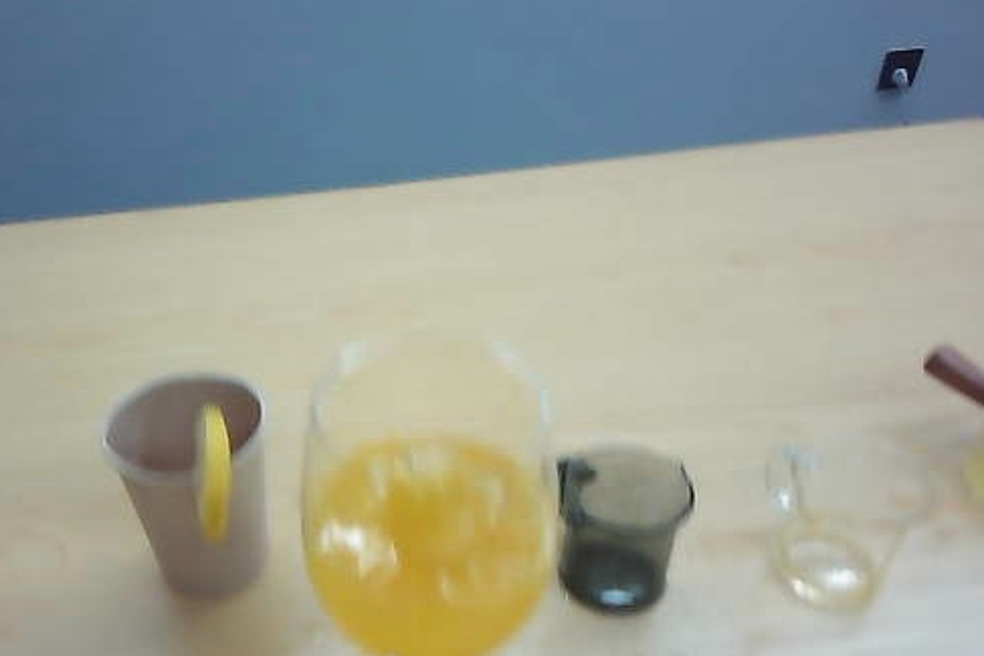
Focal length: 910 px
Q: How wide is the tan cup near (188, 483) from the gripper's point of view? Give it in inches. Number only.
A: 2.5
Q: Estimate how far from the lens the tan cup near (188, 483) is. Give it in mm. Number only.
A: 379
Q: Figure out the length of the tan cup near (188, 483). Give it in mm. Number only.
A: 108
